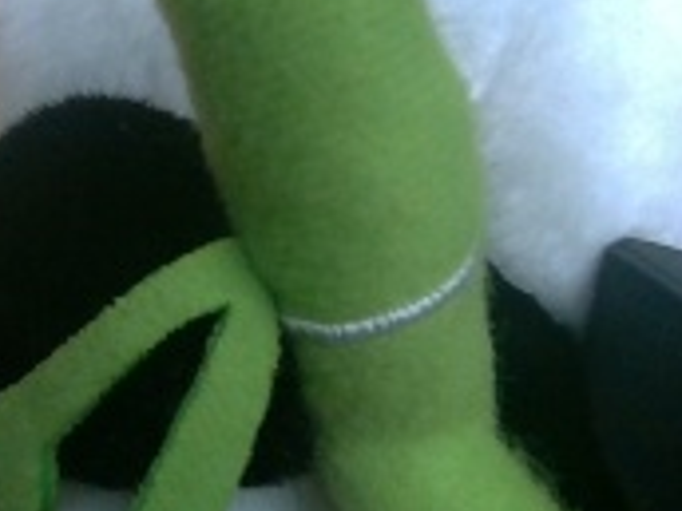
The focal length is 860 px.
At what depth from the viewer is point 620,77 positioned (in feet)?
0.34

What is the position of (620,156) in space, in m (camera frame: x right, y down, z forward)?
(0.030, -0.011, 0.102)

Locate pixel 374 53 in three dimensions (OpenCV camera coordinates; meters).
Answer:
(0.002, -0.015, 0.065)

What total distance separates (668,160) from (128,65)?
61 mm

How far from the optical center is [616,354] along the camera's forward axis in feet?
0.30

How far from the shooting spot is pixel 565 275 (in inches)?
3.72

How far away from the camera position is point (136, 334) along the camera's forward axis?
6.8 cm

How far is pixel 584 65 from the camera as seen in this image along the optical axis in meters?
0.10

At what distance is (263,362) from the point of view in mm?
67

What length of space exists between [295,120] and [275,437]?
0.095ft

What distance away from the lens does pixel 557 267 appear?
0.09 meters

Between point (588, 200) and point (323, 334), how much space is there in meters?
0.04

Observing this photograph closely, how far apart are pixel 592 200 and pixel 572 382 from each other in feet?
0.06

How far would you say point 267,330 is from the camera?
67 millimetres

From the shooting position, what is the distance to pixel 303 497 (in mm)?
91

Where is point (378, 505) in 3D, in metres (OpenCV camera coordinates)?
(0.003, 0.024, 0.083)
